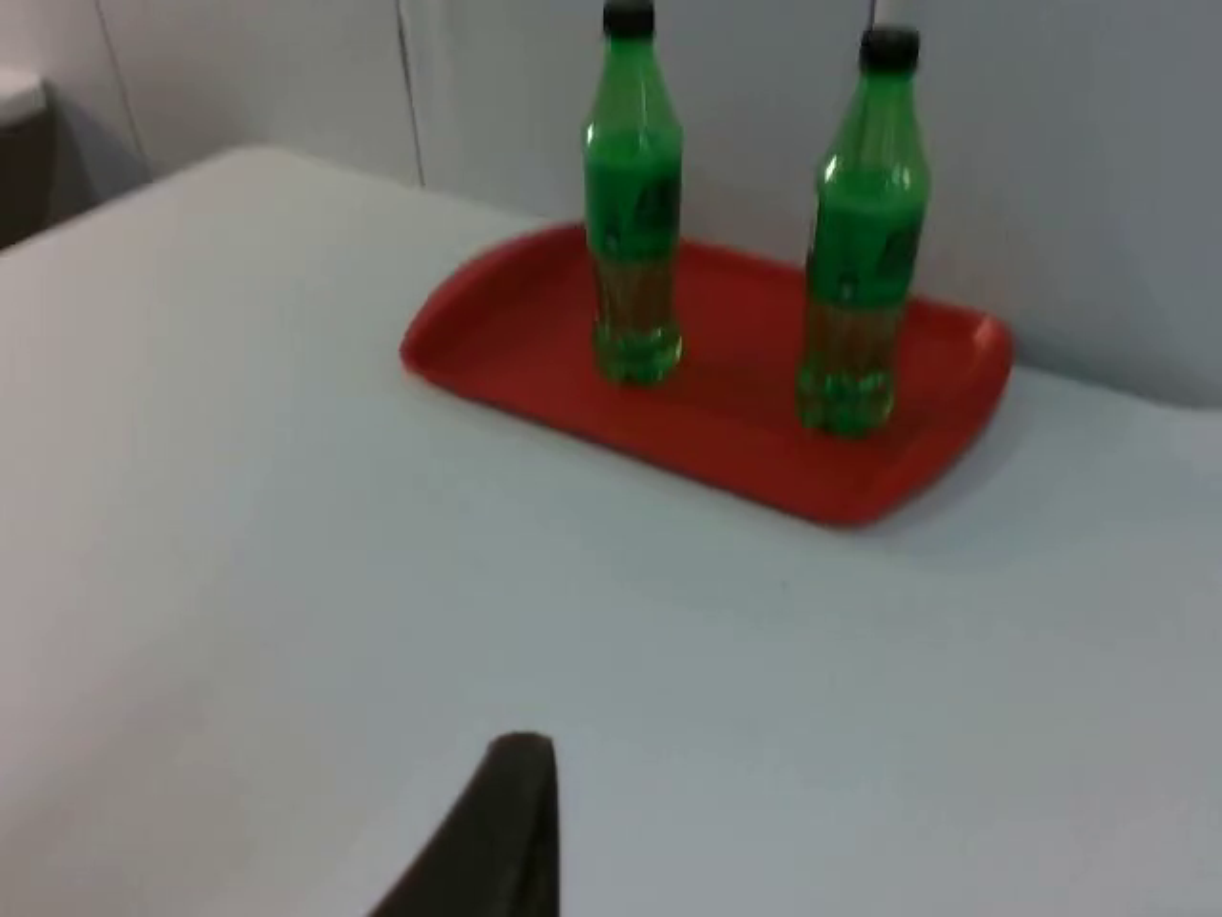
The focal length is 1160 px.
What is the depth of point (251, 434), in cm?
75.0
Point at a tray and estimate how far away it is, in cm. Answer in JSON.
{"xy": [499, 335], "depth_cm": 82.7}
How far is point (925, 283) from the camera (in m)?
0.81
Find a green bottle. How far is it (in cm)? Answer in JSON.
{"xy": [875, 170], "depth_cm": 62.5}
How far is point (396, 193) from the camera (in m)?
1.03
